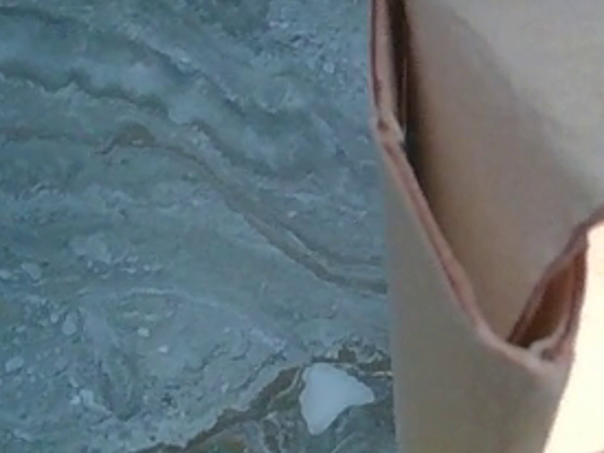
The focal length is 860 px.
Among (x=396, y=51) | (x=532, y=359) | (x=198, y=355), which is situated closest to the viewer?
(x=532, y=359)

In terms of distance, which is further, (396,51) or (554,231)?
(396,51)

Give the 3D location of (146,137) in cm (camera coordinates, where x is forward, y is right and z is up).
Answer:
(25.1, -4.3, 2.5)

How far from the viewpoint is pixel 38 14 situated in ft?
0.827

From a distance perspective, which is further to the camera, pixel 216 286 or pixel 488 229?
pixel 216 286

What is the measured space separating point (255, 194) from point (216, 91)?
0.109 ft

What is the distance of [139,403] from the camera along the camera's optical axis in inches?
9.06

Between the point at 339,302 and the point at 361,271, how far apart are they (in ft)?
0.040

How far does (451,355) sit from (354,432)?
0.631 ft

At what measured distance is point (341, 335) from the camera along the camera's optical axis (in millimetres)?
251

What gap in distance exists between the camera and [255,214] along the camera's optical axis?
254 mm

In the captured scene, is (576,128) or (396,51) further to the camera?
(396,51)

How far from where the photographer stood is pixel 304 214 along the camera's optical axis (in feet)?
0.849

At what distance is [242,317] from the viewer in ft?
0.802

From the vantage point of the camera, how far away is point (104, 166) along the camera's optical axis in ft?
0.806

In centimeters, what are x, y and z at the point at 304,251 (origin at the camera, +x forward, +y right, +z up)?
(25.5, 0.1, -0.7)

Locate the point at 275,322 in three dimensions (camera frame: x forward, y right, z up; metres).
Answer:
(0.247, -0.007, -0.027)

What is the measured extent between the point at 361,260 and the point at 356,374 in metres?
0.034

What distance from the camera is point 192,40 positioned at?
26.4 centimetres

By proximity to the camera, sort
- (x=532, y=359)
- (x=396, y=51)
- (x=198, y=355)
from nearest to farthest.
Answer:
(x=532, y=359), (x=396, y=51), (x=198, y=355)

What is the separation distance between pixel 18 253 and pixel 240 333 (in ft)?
0.198

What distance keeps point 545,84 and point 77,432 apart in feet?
0.637

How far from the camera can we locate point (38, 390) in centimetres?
22.4
